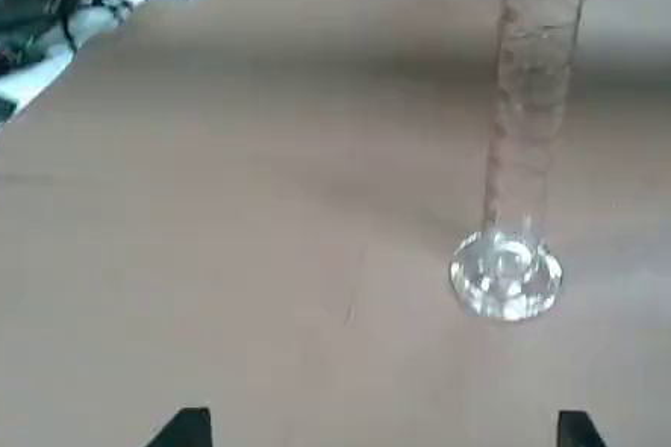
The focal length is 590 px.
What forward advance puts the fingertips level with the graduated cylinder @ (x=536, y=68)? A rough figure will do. 8 centimetres or so.
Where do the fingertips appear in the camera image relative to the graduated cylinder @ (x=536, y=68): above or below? The fingertips appear below the graduated cylinder @ (x=536, y=68) in the camera image.
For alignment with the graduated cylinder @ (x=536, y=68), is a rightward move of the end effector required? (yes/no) Yes.
